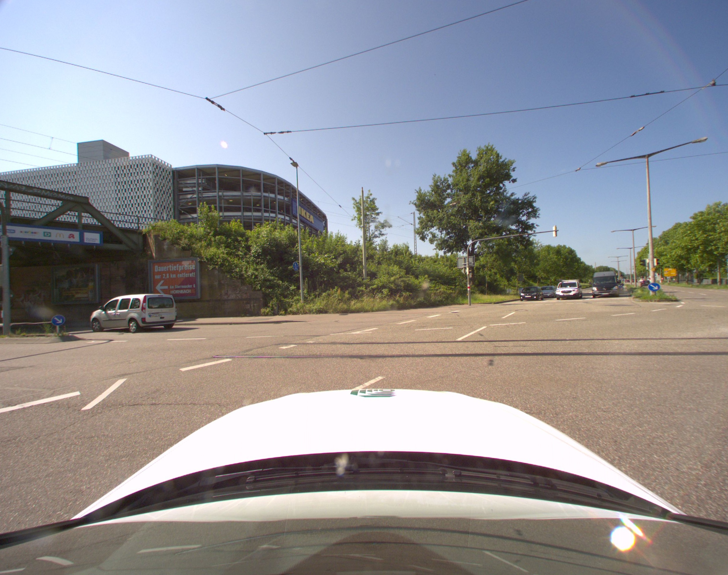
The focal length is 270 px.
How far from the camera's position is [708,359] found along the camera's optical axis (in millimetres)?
4833

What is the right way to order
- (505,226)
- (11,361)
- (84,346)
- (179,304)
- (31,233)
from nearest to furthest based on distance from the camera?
(11,361), (84,346), (179,304), (31,233), (505,226)

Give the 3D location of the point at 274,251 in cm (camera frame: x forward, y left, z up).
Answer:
(2098, 727, 258)

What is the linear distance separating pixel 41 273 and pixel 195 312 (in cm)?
1357

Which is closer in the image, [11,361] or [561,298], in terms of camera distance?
[11,361]

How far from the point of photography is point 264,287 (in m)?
19.1

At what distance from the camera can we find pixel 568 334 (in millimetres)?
7752

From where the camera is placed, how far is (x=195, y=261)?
61.3 feet

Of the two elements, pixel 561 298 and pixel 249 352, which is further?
pixel 561 298

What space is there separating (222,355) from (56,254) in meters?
24.2

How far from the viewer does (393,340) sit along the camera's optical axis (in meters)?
7.90

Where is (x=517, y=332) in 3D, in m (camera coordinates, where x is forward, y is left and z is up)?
(8.30, -4.53, -1.41)

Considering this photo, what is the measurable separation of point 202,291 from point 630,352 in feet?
70.6

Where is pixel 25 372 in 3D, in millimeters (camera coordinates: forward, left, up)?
(6112, 7717, -1925)

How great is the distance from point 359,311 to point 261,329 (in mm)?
7627

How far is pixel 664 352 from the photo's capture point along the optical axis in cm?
533

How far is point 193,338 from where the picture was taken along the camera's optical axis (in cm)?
1016

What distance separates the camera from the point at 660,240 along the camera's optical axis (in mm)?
75635

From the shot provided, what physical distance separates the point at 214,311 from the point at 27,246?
1127 centimetres

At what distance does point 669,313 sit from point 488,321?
7461 millimetres

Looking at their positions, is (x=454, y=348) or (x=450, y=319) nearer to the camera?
(x=454, y=348)

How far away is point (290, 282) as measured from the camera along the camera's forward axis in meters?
20.8

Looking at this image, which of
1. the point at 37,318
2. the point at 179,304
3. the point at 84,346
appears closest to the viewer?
the point at 84,346
